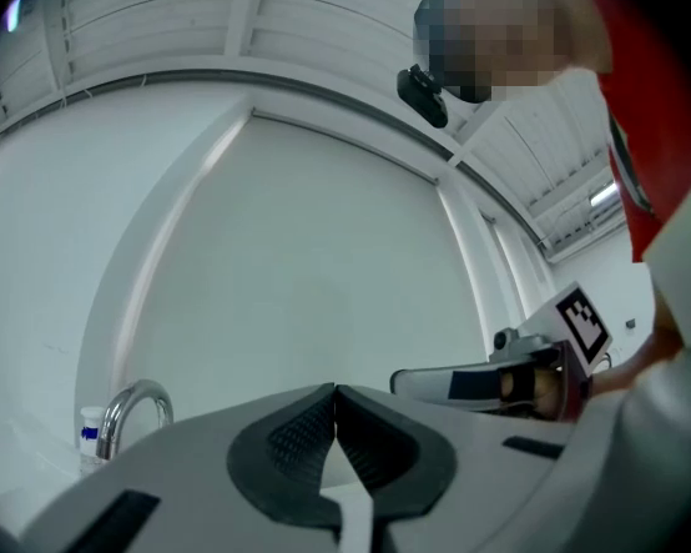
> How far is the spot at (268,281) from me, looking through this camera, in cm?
57.1
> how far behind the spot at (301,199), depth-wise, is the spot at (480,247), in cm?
30.8
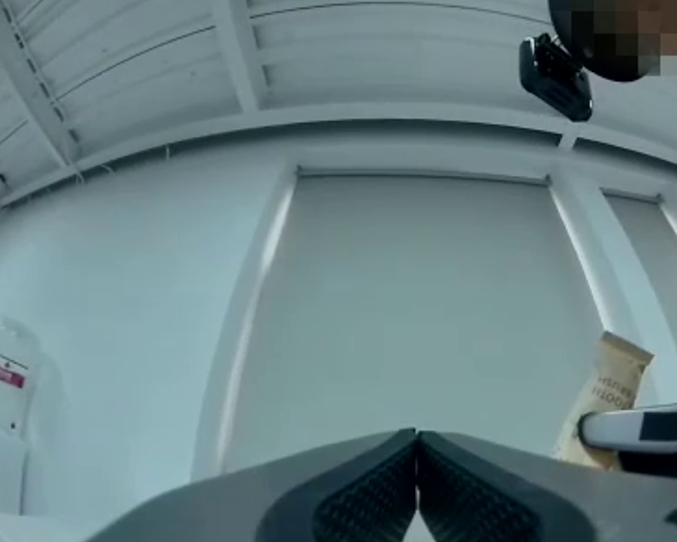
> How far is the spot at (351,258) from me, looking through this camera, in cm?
128.7
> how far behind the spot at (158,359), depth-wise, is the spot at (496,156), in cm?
39.8
